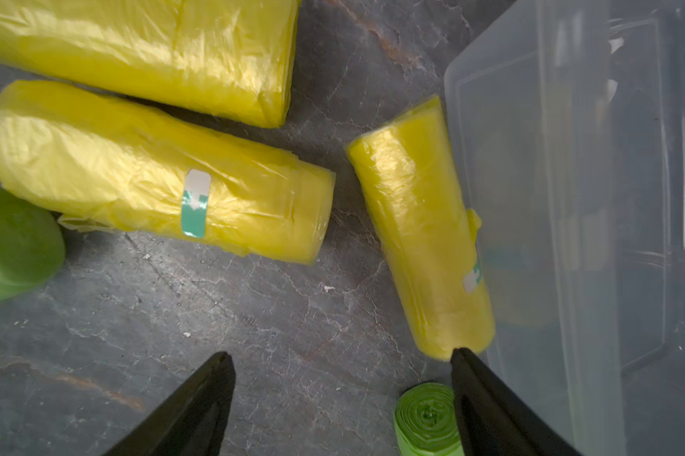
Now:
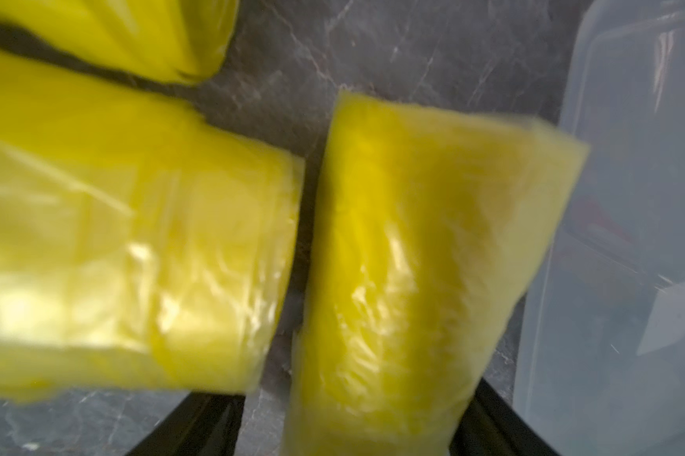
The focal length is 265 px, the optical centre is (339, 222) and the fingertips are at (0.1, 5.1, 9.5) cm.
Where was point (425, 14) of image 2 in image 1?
[373, 85]
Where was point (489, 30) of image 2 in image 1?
[406, 86]
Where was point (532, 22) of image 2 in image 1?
[429, 79]
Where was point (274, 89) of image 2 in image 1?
[306, 128]
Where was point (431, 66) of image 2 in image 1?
[380, 107]
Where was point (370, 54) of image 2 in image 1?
[349, 107]
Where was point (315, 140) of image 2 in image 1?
[327, 150]
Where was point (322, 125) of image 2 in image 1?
[331, 142]
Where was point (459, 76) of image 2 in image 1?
[396, 110]
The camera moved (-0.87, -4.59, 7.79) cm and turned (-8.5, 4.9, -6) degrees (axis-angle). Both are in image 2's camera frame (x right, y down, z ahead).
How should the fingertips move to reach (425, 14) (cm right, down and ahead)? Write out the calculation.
In image 1: (373, 85)
Lens distortion: small
Corrected for the turn = (373, 85) rotated by (8.5, -4.9, 6) degrees = (370, 36)
Disparity in x = 370 - 425 = -55 px
Pixels from centre = 370 - 339 = 31 px
Depth = (focal length * move right - pixels from centre * move ahead) / disparity = (265 * (-0.87) - 31 * 7.79) / (-55) = (-230.55 - 241.49) / (-55) = -472.04 / (-55) = 8.6 cm
Right of the camera ~ 2.8 cm
Down from the camera ~ -6.3 cm
Offset = (right, down, depth) - fingertips = (2.8, -6.3, 8.6) - (0.1, 5.1, 9.5) = (2.7, -11.4, -0.9) cm
If I closed now, would that point be between the fingertips? no
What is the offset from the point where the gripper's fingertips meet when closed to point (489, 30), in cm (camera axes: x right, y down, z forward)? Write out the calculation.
In image 1: (406, 86)
Lens distortion: small
Corrected for the turn = (406, 86) rotated by (8.5, -4.9, 6) degrees = (404, 43)
Disparity in x = 404 - 489 = -85 px
Pixels from centre = 404 - 339 = 65 px
Depth = (focal length * move right - pixels from centre * move ahead) / disparity = (265 * (-0.87) - 65 * 7.79) / (-85) = (-230.55 - 506.35) / (-85) = -736.9 / (-85) = 8.7 cm
Right of the camera ~ 4.9 cm
Down from the camera ~ -5.9 cm
Offset = (right, down, depth) - fingertips = (4.9, -5.9, 8.7) - (0.1, 5.1, 9.5) = (4.8, -11.0, -0.8) cm
If I closed now, would that point be between the fingertips? no
